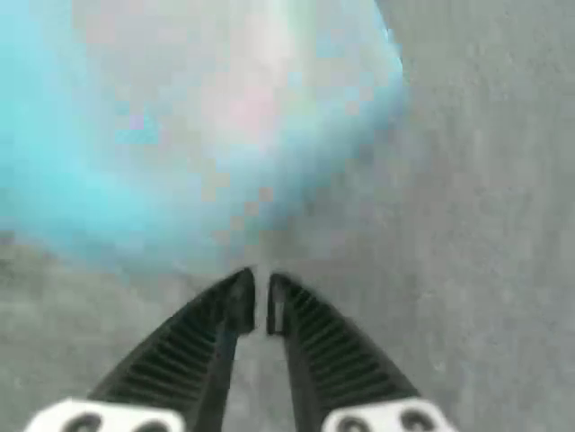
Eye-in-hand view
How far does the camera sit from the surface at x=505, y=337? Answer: about 9.8 inches
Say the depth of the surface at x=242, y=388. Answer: about 7.7 inches
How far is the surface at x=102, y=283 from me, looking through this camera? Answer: about 7.2 inches
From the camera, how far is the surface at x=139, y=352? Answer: about 3.6 inches
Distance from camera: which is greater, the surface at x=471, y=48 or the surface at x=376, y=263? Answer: the surface at x=471, y=48
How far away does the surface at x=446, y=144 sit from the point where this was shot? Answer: about 9.8 inches
